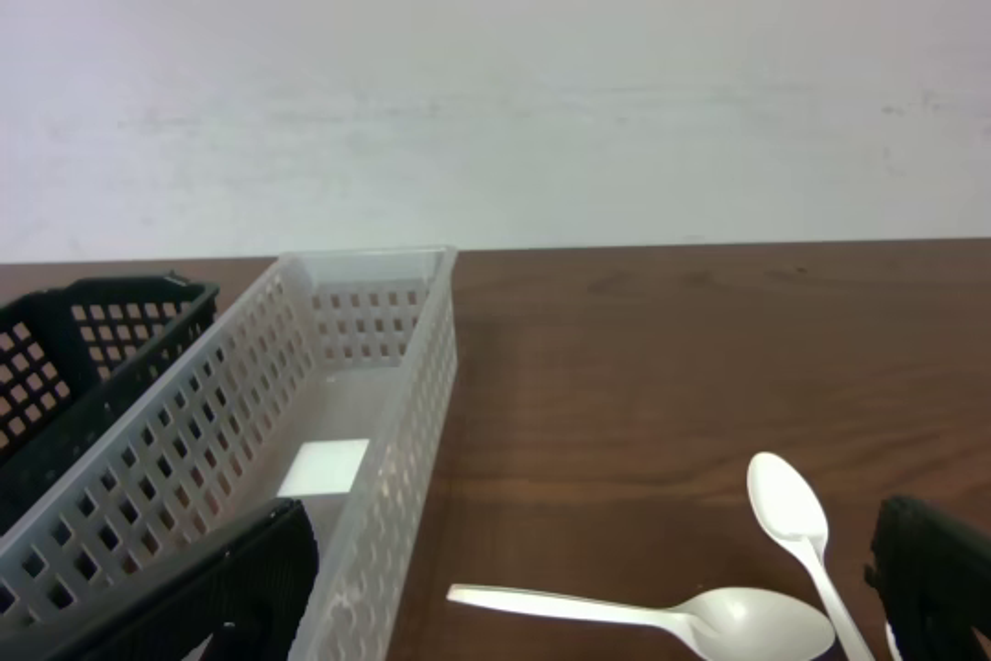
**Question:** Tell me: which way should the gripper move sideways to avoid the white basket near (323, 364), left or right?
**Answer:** Right.

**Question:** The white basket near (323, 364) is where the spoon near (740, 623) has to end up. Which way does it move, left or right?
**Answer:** Left.

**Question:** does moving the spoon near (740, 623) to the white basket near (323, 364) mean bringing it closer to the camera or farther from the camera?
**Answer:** Farther.

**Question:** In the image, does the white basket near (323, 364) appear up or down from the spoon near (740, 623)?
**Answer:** Up.

